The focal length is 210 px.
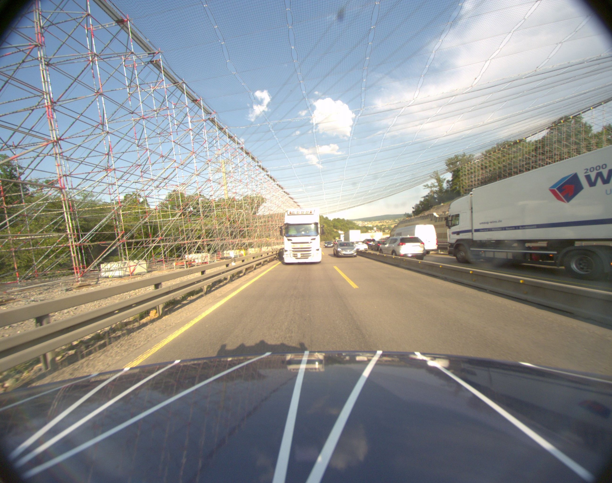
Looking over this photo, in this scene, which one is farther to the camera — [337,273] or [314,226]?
[314,226]

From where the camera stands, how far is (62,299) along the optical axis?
828 centimetres

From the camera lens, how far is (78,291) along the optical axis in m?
9.59

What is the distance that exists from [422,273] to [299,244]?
7.08m

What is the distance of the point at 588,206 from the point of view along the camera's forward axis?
6542 mm

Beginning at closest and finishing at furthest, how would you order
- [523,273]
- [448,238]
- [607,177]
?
[607,177]
[523,273]
[448,238]

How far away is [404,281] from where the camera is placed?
8274 millimetres

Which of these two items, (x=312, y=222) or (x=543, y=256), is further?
(x=312, y=222)

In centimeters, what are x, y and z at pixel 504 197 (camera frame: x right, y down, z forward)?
(856, -202, 931)

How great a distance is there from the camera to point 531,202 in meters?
8.20

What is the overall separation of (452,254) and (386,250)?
397cm

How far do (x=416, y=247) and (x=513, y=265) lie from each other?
4402 mm

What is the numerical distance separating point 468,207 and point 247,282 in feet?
39.7

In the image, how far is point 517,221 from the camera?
28.8ft

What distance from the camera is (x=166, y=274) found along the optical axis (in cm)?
1367

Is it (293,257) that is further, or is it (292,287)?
(293,257)

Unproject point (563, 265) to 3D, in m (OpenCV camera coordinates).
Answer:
(8.72, 0.73, 7.30)

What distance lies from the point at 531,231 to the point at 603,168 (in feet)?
8.76

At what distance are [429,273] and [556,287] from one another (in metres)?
3.45

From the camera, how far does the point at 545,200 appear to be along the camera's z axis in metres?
7.73

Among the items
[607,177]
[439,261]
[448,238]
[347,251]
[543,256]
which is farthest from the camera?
[347,251]

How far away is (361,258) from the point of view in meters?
18.9

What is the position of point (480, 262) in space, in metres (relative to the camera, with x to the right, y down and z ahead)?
(10.53, 1.15, 13.03)
